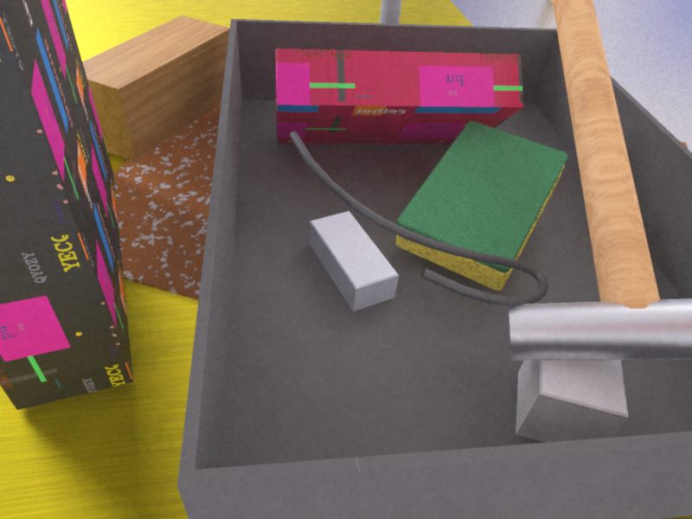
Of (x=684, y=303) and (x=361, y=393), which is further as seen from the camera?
(x=361, y=393)

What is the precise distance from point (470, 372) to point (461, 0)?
127.62 inches

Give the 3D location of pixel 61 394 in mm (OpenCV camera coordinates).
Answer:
(-141, 67, 264)

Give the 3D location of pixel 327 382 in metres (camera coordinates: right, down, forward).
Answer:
(-0.010, 0.065, 0.282)

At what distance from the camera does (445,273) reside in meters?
0.35

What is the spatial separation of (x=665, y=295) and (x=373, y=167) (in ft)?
0.75

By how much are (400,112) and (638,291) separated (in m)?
0.21

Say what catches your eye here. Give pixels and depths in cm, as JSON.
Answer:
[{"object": "box", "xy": [392, 94], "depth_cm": 36.5}]

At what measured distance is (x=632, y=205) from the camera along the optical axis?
0.26 metres

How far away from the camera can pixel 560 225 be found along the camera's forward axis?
394 mm

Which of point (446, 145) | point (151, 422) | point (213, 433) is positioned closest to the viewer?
point (213, 433)

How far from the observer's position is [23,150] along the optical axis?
0.582 ft

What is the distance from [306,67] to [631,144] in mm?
244

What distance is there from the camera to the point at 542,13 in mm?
3004

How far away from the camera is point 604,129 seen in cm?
28.9

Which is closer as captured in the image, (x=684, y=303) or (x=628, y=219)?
(x=684, y=303)

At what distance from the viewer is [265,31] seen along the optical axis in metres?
0.46

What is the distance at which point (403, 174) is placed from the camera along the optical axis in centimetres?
42.8
